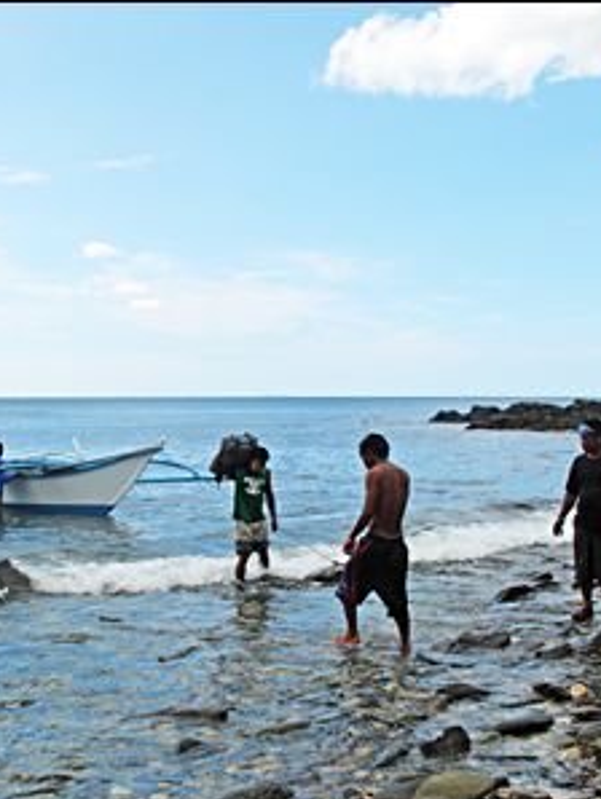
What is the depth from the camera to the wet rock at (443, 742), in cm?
680.5
